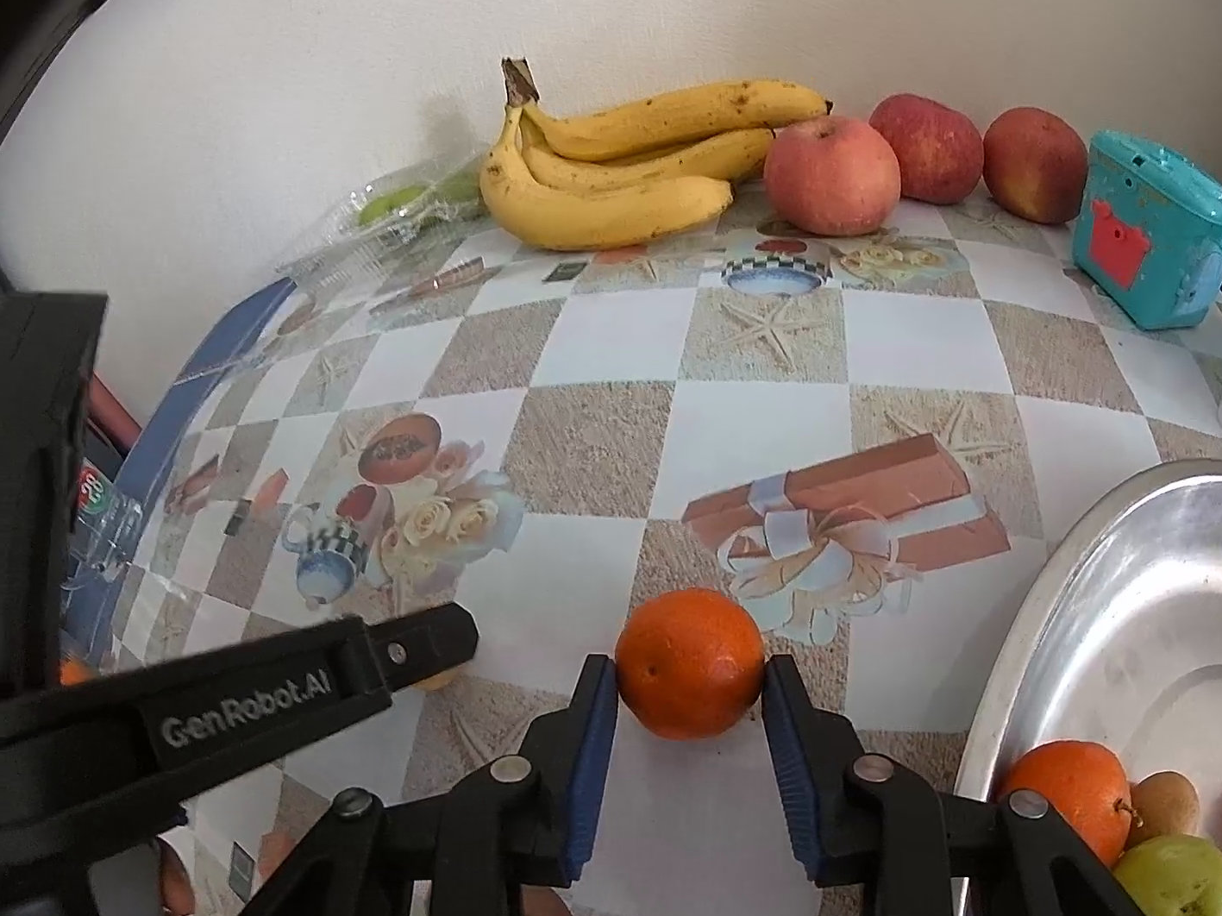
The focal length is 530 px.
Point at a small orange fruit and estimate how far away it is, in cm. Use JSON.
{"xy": [688, 655], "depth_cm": 11.2}
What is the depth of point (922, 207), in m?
0.250
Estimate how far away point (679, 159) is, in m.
0.253
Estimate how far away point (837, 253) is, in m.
0.230
